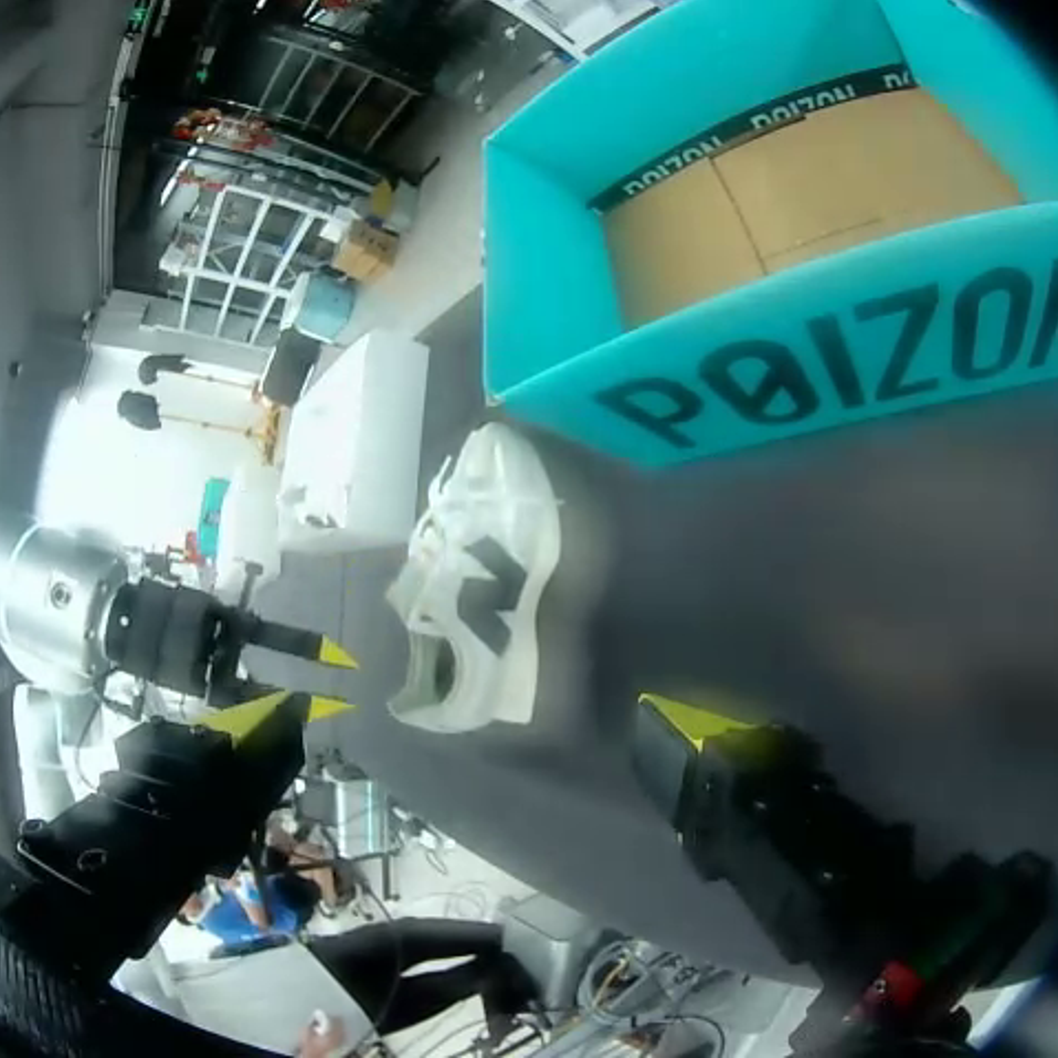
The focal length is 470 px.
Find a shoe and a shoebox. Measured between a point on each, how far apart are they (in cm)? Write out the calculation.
Shoe: pixel (484, 544), depth ~ 38.7 cm
Shoebox: pixel (367, 250), depth ~ 277.6 cm
Gap in the image plane ~ 212.0 cm
Depth gap = 277.6 - 38.7 = 238.9 cm
Straight-line distance = sqrt(gap in the image plane**2 + depth gap**2) = sqrt(212.0**2 + 238.9**2) = 319.4 cm
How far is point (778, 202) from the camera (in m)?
0.231
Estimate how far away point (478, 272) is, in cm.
202.9
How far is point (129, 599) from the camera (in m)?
0.257
